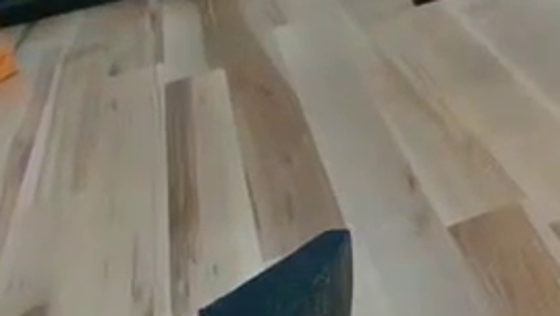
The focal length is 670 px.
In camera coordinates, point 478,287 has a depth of twenty-eight centimetres.
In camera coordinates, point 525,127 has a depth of thirty-seven centimetres.
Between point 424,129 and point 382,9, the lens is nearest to point 424,129.
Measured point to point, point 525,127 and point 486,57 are nine centimetres apart.
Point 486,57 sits forty-four centimetres from the camera.
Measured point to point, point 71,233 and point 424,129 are twenty centimetres apart.
